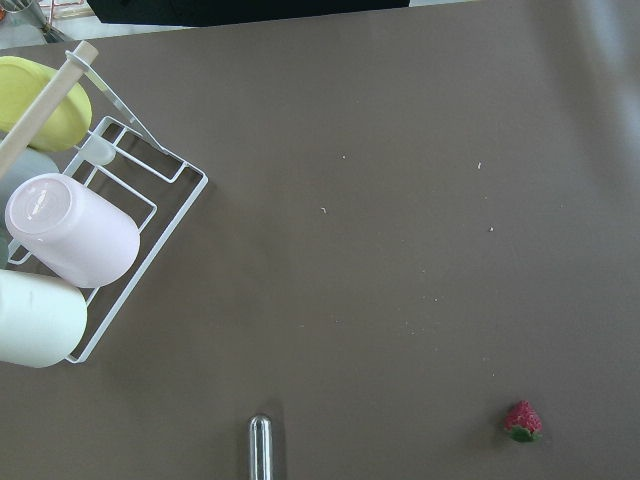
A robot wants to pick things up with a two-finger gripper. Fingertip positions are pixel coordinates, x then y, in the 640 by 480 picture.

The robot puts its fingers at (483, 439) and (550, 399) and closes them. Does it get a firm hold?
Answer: Yes

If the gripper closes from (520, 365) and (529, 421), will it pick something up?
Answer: No

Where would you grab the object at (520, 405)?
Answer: [[498, 391], [540, 456]]

